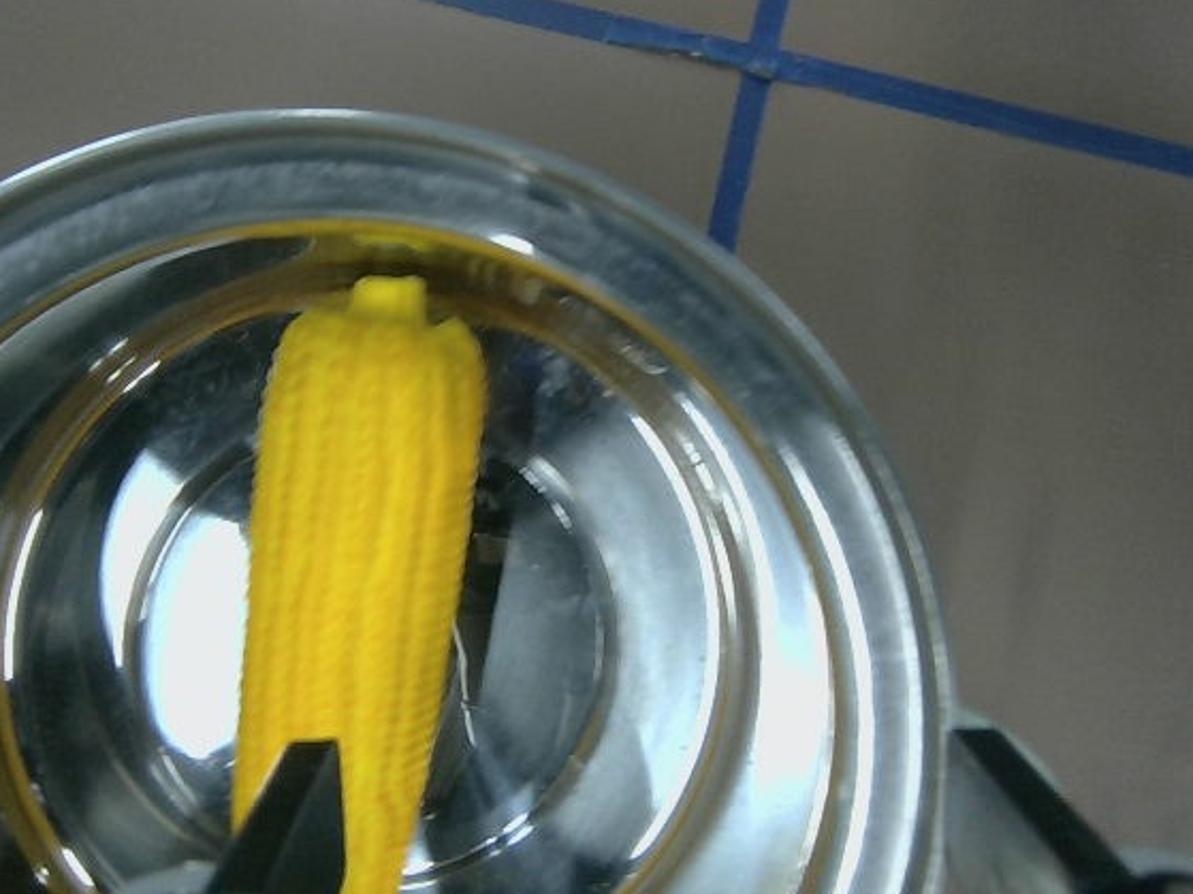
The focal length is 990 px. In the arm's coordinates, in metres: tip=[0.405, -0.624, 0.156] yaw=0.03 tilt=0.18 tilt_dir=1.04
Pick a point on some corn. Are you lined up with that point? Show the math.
Corn: at (372, 417)
Spot straight below the gripper: (567, 621)
Offset right in the picture ≈ -0.048 m
Offset up in the picture ≈ 0.058 m
Picture right, in the arm's axes = (cos(yaw), sin(yaw)) = (cos(0.03), sin(0.03)) = (1.000, 0.030)
Picture up, in the arm's axes = (-sin(yaw), cos(yaw)) = (-0.030, 1.000)
Move = offset right × picture right + offset up × picture up = -0.048 × (1.000, 0.030) + 0.058 × (-0.030, 1.000) = (-0.050, 0.057) m
Target = tip + move = (0.405, -0.624) + (-0.050, 0.057) = (0.355, -0.567) m
Distance to move = √((-0.050)² + 0.057²) = 0.076 m
Lined up (within 0.02 m)? 0.076 ≥ 0.02, so no
